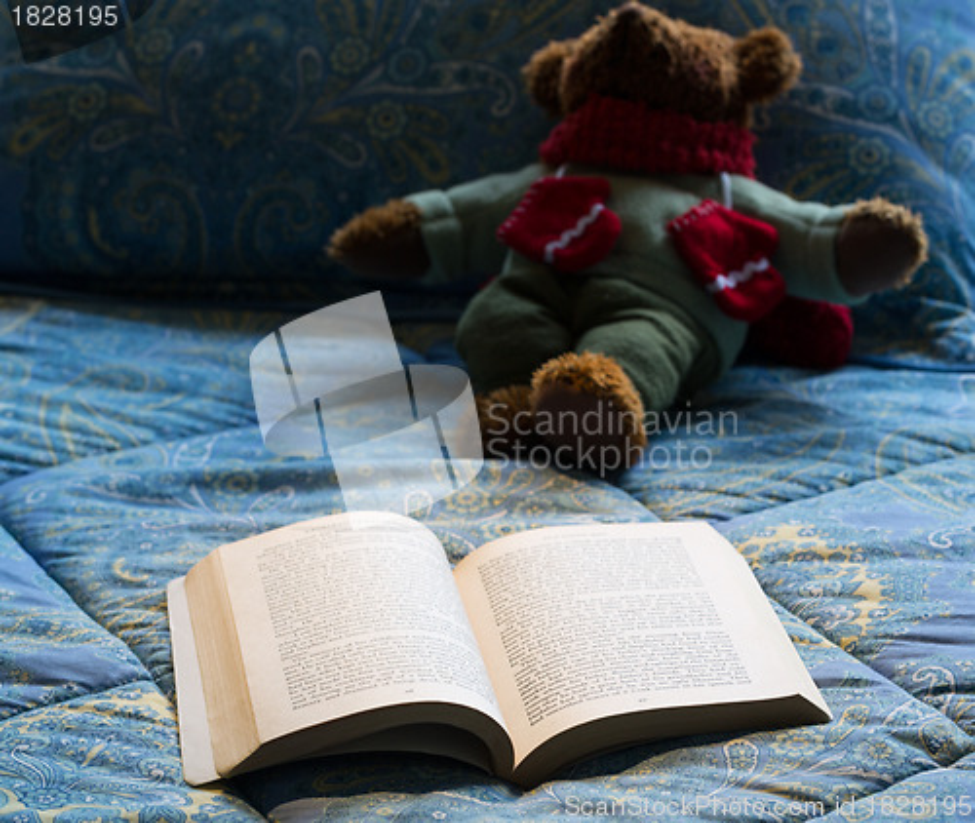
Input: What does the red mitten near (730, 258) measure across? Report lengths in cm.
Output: About 4.1cm.
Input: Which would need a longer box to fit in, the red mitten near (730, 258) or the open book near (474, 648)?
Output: The open book.
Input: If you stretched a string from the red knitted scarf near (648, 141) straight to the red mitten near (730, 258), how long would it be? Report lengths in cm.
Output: About 6.7cm.
